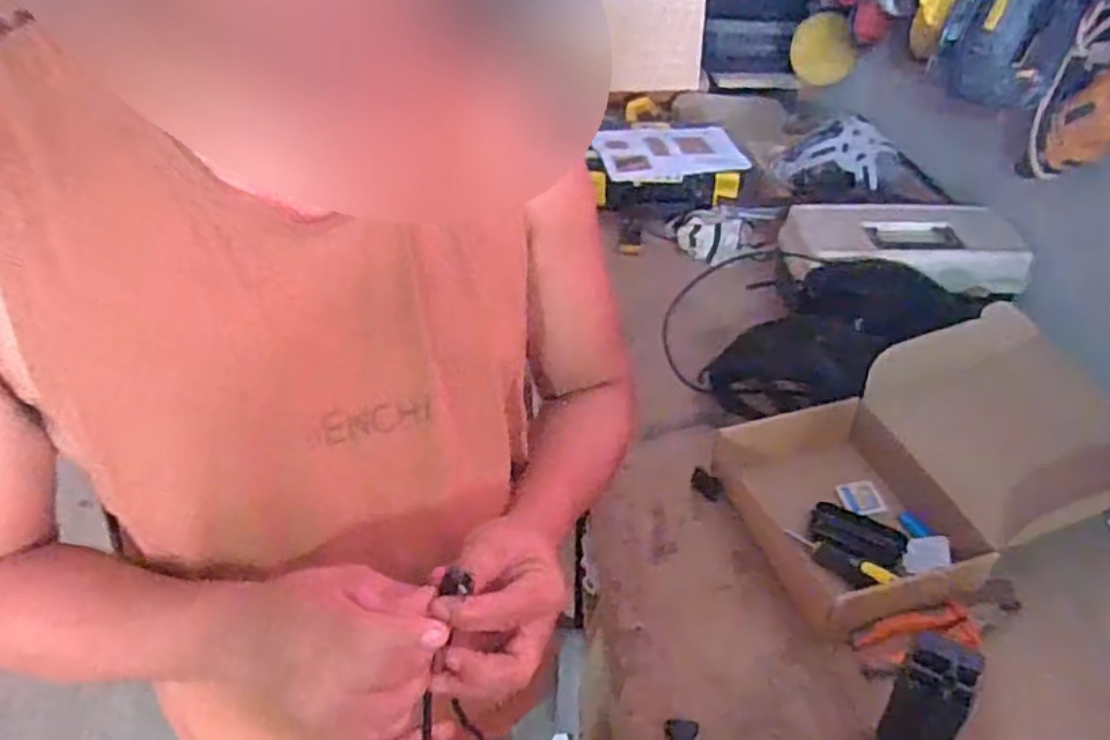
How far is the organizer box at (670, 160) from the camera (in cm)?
158.4
